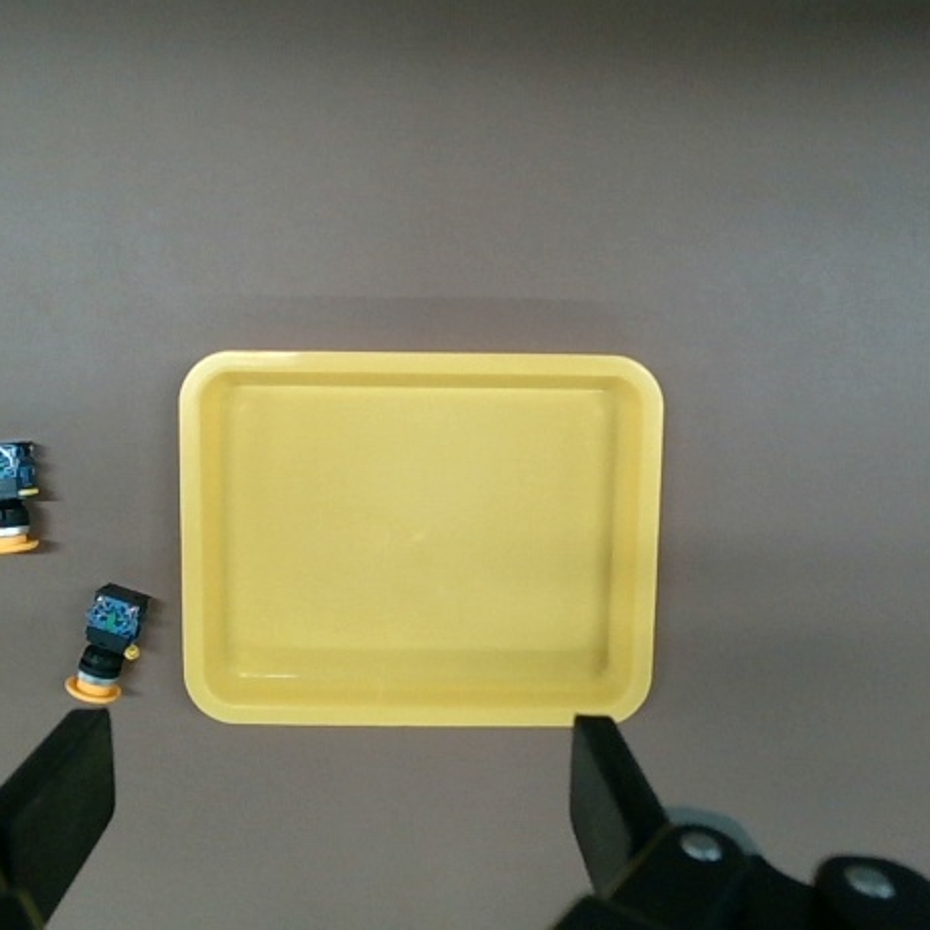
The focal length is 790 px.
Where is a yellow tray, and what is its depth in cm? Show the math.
Location: (417, 364)
Edges: (181, 537), (658, 541)
Apparent span = √((658 − 181)² + (541 − 537)²) = 477 px
Physical span ≈ 33.5 cm
Distance from the camera = focal length × physical span ÷ apparent span = 790 × 33.5 ÷ 477 = 55.5 cm
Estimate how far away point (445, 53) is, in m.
0.54
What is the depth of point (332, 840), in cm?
59.5
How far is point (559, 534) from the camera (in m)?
0.57
